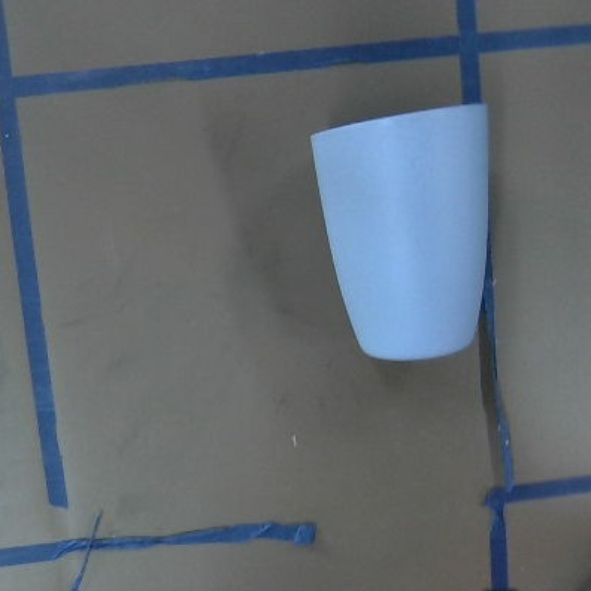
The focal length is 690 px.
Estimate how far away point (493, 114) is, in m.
0.36
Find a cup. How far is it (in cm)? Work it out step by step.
Position in the image: (405, 178)
Edges: (397, 115), (437, 356)
Apparent size = sqrt((437 - 397)**2 + (356 - 115)**2) = 244 px
Physical size ~ 10.6 cm
Distance = focal length * physical size / apparent size = 690 * 10.6 / 244 = 30.0 cm
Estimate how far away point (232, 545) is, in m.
0.38
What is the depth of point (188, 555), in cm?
37.6
